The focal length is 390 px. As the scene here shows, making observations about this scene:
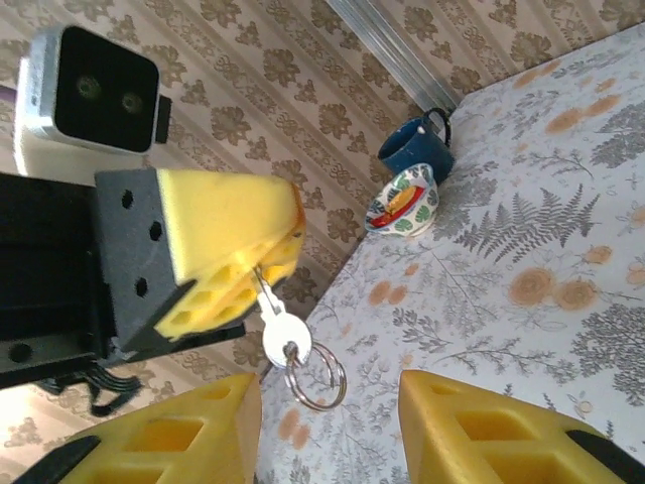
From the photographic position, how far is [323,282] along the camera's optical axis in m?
0.745

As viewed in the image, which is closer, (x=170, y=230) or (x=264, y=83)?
(x=170, y=230)

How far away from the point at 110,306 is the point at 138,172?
0.165 feet

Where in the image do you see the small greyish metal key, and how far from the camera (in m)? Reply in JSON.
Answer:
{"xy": [281, 337], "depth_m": 0.117}

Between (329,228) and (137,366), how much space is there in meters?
0.401

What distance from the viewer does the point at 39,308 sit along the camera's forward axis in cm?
12.3

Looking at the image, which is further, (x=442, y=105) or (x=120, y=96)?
(x=442, y=105)

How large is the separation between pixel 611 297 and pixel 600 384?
2.65 inches

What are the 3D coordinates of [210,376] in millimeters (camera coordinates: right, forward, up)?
(-199, 675, -232)

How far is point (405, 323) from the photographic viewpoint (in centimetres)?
44.5

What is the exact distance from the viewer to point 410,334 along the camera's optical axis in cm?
42.7

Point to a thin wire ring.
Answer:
(315, 375)

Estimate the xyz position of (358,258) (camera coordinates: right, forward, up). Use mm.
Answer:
(54, 648, -28)

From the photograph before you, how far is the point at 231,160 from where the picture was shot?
67.4cm

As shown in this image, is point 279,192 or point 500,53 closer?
point 279,192

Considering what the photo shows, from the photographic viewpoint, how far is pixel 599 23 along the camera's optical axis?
0.511 m

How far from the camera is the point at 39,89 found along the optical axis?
5.65 inches

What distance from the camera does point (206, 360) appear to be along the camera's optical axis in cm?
67.2

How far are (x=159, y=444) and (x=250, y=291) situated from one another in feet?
0.228
